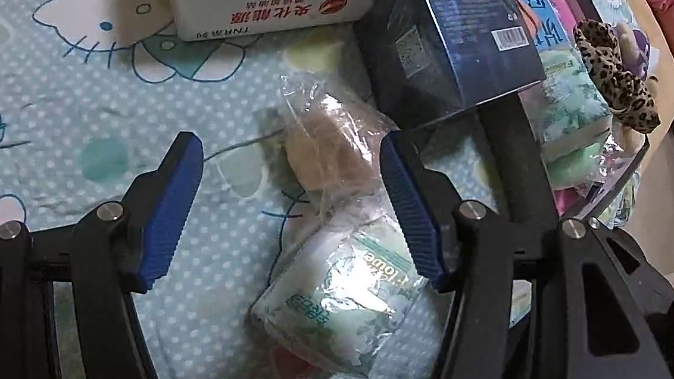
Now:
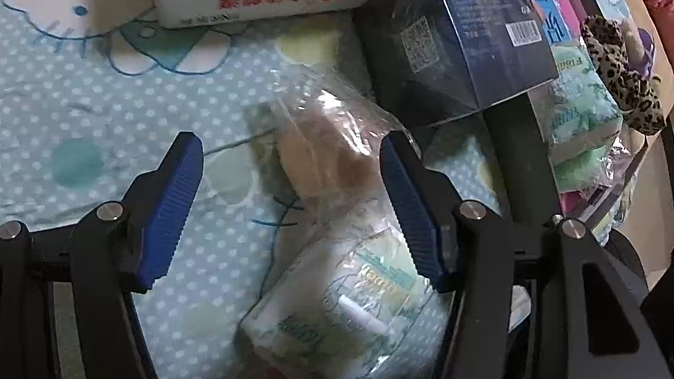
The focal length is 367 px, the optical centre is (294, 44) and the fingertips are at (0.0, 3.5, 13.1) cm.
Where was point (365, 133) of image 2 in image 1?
[363, 132]
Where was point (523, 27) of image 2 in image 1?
[510, 33]
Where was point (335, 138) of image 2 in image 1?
[336, 136]
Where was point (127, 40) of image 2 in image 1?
[149, 52]
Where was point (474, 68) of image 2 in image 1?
[459, 71]
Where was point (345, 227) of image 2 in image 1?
[344, 216]
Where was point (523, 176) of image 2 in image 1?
[520, 175]
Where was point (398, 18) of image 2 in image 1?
[393, 29]
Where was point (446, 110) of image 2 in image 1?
[437, 110]
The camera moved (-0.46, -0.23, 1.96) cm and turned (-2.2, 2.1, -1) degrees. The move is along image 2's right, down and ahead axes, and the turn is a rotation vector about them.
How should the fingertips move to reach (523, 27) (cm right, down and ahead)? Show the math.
Same point in image 1: (510, 33)
Lens distortion: too large to triangulate
Depth by eye ≈ 15.6 cm
Right of the camera ≈ 11.4 cm
Down from the camera ≈ -0.8 cm
From the fingertips = (right, down, depth) - fingertips = (11.4, -0.8, 15.6) - (0.0, 3.5, 13.1) = (11.4, -4.3, 2.5) cm
Between the fingers? no
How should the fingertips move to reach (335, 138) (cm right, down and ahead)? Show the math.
Same point in image 1: (336, 136)
Lens distortion: small
Without the rotation = (336, 136) rotated by (2.2, -2.1, 1) degrees = (321, 121)
Shift in y = 121 - 138 = -17 px
Pixels from centre = 121 - 44 = 77 px
Depth = (focal length * move down - pixels from centre * move ahead) / shift = (367 * (-0.23) - 77 * 1.96) / (-17) = (-84.41 - 150.92) / (-17) = -235.33 / (-17) = 13.8 cm
Right of the camera = (x - centre x) * depth / focal length = (335 - 294) * 13.8 / 367 = 1.5 cm
Down from the camera = (y - centre y) * depth / focal length = (138 - 44) * 13.8 / 367 = 3.5 cm
From the fingertips = (right, down, depth) - fingertips = (1.5, 3.5, 13.8) - (0.0, 3.5, 13.1) = (1.5, 0.0, 0.7) cm
Between the fingers? maybe
